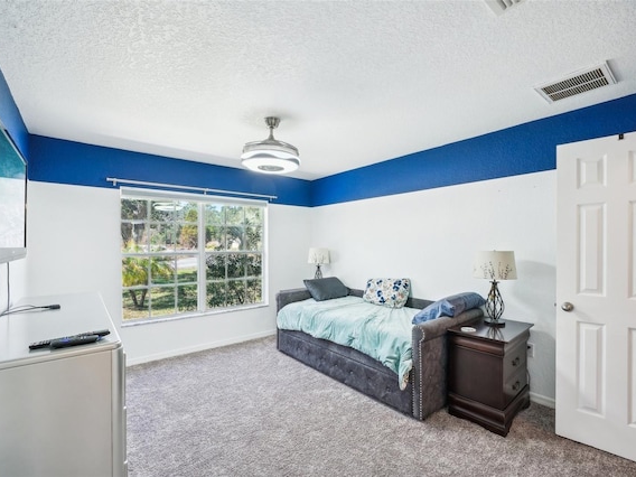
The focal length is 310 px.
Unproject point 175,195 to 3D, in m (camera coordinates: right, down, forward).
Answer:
(-1.79, -0.54, 3.99)

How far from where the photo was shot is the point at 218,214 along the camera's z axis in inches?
174

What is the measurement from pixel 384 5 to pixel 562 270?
210 centimetres

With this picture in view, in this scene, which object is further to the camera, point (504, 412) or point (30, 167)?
point (30, 167)

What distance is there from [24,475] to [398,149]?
369 centimetres

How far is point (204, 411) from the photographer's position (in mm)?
2615

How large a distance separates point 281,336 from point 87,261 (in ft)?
7.56

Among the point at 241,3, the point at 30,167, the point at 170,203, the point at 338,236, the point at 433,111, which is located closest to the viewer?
the point at 241,3

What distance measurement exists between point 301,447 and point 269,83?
2490mm

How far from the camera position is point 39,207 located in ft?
10.6

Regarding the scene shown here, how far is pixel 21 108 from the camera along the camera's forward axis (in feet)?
8.51

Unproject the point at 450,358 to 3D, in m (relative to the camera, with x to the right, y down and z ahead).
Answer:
(1.10, 1.00, 2.56)

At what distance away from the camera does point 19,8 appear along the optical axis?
4.93 ft

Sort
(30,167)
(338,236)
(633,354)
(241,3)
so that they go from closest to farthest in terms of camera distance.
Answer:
1. (241,3)
2. (633,354)
3. (30,167)
4. (338,236)

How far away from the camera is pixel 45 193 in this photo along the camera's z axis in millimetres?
3263

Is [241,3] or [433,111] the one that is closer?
[241,3]

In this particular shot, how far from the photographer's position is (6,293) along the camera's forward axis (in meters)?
2.11

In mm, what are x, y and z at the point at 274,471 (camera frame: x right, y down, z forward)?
(-260, 1423, 1914)

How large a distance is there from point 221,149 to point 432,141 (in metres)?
2.40

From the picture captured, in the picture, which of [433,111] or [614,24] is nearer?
[614,24]

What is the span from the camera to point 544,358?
2.64 m

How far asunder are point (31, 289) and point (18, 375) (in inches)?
114

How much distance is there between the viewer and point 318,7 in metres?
1.46
